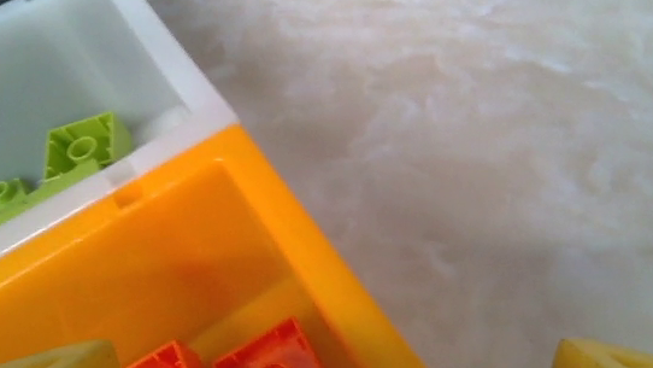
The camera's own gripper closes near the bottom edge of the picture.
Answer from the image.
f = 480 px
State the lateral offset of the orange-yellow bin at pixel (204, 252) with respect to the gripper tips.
0.040 m left

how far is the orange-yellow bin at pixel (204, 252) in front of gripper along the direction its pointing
0.053 m

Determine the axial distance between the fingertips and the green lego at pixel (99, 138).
0.140 m

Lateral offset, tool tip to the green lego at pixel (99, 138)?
0.110 m left

